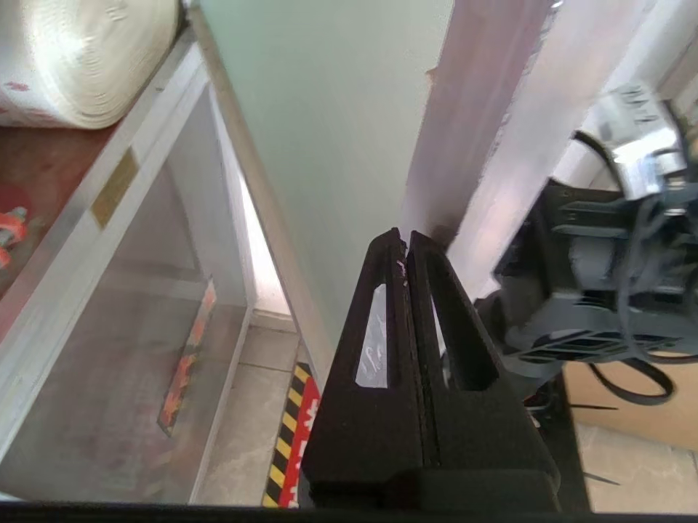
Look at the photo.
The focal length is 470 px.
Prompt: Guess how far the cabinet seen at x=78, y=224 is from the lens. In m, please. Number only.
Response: 0.454

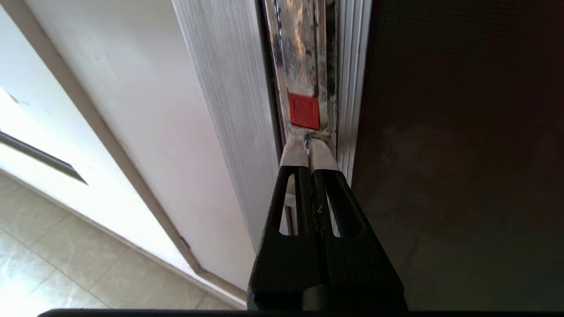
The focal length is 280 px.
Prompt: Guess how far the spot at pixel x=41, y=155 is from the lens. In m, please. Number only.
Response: 1.320

